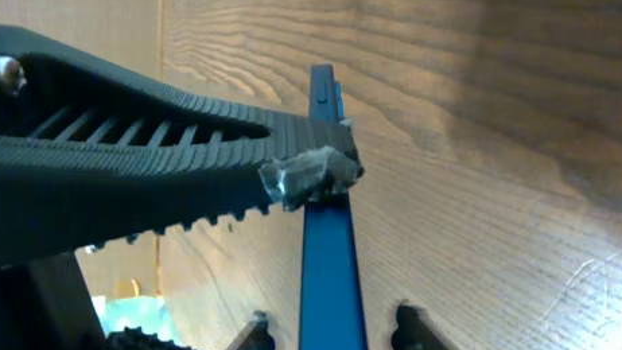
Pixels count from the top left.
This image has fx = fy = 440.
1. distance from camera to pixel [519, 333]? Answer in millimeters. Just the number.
170
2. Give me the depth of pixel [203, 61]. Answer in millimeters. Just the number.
556
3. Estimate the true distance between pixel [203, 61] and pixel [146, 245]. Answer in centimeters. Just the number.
46.7
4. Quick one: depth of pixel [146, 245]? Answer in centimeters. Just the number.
87.1
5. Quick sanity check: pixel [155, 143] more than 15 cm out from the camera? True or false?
False.
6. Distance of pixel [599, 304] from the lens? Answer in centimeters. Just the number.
14.3
